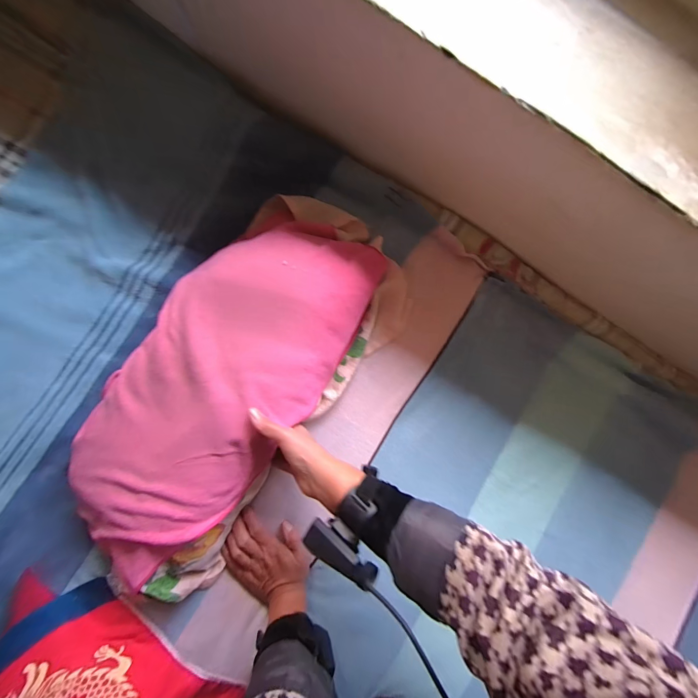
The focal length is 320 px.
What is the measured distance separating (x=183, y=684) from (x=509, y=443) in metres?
0.561

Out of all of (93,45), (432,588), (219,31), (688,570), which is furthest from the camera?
(688,570)

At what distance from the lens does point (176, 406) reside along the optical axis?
431 mm

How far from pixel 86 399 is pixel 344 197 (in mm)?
506

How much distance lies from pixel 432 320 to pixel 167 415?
40.9 cm

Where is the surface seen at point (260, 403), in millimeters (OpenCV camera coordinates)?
(-119, 73, 432)

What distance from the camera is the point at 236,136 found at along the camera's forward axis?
478mm

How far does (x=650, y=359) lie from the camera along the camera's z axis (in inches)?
21.54

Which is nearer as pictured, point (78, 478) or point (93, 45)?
point (78, 478)

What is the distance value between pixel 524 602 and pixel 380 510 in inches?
5.43

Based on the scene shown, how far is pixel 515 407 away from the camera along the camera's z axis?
21.19 inches

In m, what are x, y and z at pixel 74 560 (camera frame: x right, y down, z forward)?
(-0.392, 0.301, 0.457)

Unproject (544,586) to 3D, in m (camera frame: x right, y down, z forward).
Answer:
(0.158, 0.192, 0.259)

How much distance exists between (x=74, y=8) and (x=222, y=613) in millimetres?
920

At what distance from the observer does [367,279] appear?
454mm

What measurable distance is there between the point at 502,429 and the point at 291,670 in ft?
1.405

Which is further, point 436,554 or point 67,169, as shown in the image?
point 67,169

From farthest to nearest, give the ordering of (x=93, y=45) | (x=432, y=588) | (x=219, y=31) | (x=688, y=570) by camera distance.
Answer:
(x=688, y=570)
(x=93, y=45)
(x=219, y=31)
(x=432, y=588)

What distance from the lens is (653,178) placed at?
0.312 metres

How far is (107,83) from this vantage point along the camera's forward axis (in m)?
0.506

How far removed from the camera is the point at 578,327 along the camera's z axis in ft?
1.795

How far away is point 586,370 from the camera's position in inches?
21.36

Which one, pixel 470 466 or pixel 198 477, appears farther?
pixel 470 466
